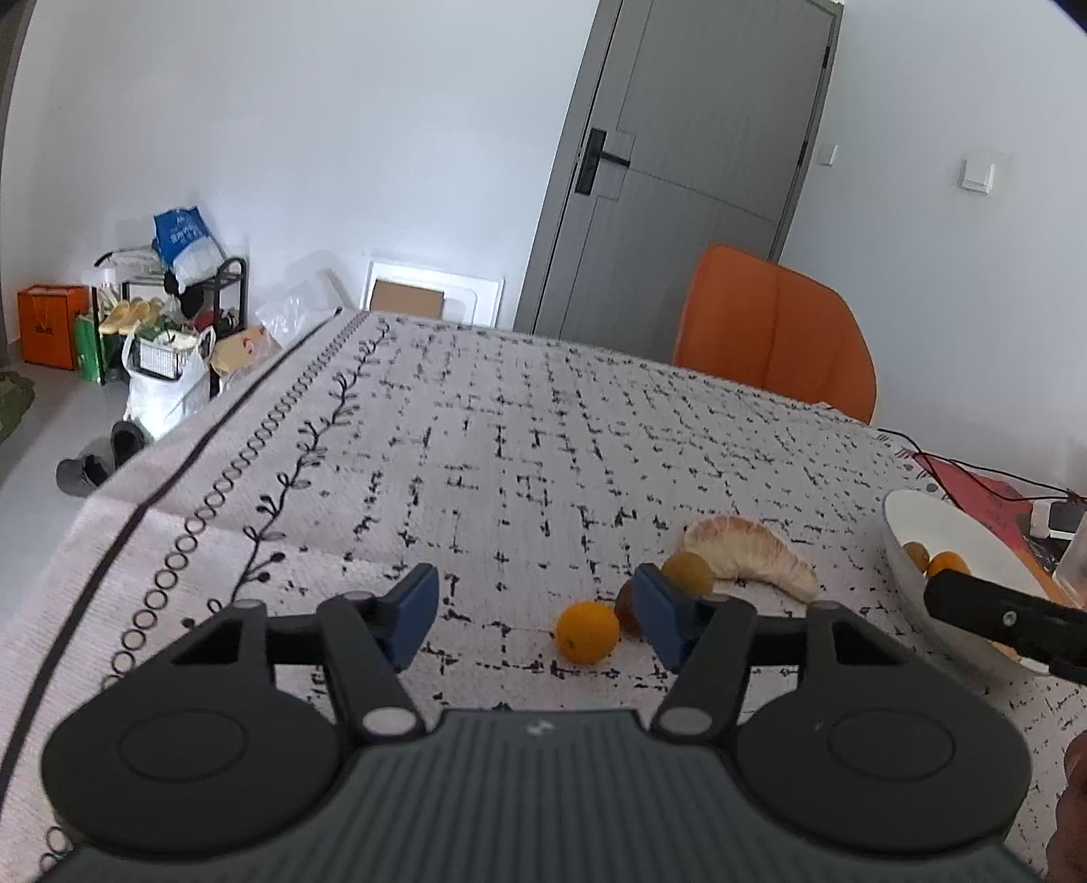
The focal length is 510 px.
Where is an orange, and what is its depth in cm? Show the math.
Pixel: (586, 629)
Edges: (554, 633), (619, 633)
Span in the image = 619 − 554 = 65 px
True span ≈ 2.5 cm
Distance from the camera = focal length × true span ÷ span in the image = 510 × 2.5 ÷ 65 = 19.6 cm
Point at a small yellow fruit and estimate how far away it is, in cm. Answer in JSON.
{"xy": [685, 568], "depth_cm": 22.3}
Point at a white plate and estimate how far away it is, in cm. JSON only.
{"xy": [915, 516], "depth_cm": 32.3}
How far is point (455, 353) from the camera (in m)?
0.433
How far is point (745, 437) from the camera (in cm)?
42.4
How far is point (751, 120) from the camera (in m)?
1.369
